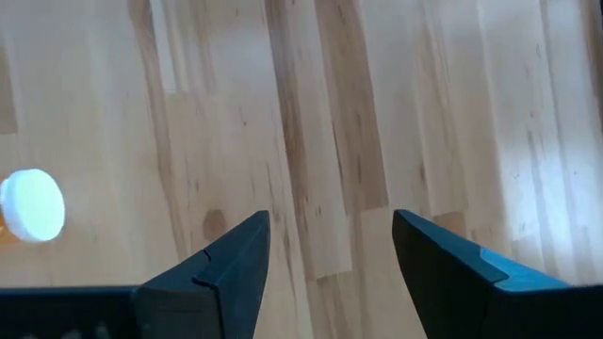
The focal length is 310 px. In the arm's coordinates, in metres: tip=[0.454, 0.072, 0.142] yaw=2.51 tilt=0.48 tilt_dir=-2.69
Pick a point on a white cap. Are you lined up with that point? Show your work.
White cap: at (32, 202)
Going straight down, the gripper lands at: (278, 202)
Error right in the picture ~ -0.153 m
Error up in the picture ~ 0.002 m
Picture right, in the arm's axes = (cos(yaw), sin(yaw)) = (cos(2.51), sin(2.51)) = (-0.807, 0.590)
Picture up, in the arm's axes = (-sin(yaw), cos(yaw)) = (-0.590, -0.807)
Move = error right * picture right + error up * picture up = -0.153 * (-0.807, 0.590) + 0.002 * (-0.590, -0.807) = (0.122, -0.092) m
Goal = tip + move = (0.454, 0.072) + (0.122, -0.092) = (0.576, -0.020) m
Length of the move = sqrt(0.122**2 + (-0.092)**2) = 0.153 m
Lined up (within 0.02 m)? 0.153 >= 0.02, so no
